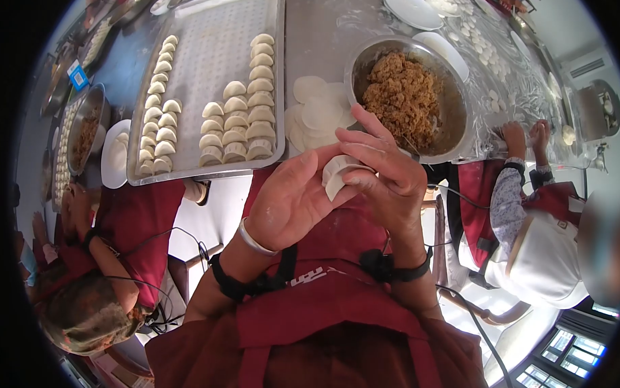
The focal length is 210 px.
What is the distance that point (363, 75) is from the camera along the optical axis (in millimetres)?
390

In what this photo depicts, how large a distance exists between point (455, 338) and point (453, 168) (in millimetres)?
545

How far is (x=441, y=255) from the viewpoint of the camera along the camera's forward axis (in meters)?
0.591

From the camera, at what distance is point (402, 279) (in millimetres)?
268

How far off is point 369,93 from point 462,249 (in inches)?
19.63

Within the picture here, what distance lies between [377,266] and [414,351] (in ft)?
0.463

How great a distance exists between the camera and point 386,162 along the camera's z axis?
187mm

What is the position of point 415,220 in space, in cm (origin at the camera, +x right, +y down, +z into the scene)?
(12.0, 3.1, 21.5)

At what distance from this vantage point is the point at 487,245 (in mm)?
386

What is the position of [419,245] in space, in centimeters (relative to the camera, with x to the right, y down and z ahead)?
(14.1, 6.8, 23.8)

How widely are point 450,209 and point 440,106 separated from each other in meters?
0.336

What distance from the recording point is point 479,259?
1.365ft

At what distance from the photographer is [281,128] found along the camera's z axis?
1.151 ft

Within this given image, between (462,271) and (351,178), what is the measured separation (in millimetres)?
613

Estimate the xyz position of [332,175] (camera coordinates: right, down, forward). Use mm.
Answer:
(23, -18, 209)

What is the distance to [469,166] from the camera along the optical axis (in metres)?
0.493

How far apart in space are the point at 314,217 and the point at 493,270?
50.8 centimetres

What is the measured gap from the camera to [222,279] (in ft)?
0.810
